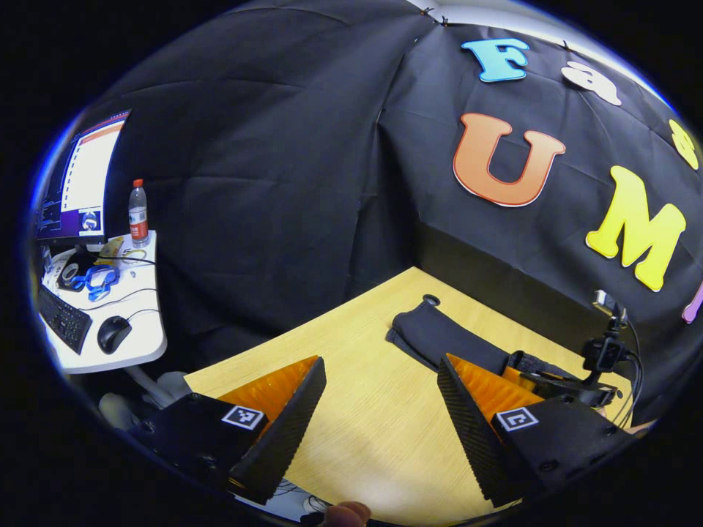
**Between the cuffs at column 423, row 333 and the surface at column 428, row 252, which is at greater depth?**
the surface at column 428, row 252

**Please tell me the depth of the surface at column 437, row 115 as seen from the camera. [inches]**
~21.3 in

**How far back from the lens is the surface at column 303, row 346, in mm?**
~398 mm

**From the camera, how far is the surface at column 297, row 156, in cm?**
~61.1 cm

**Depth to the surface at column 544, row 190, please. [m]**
~0.422 m

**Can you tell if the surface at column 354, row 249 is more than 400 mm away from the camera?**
yes

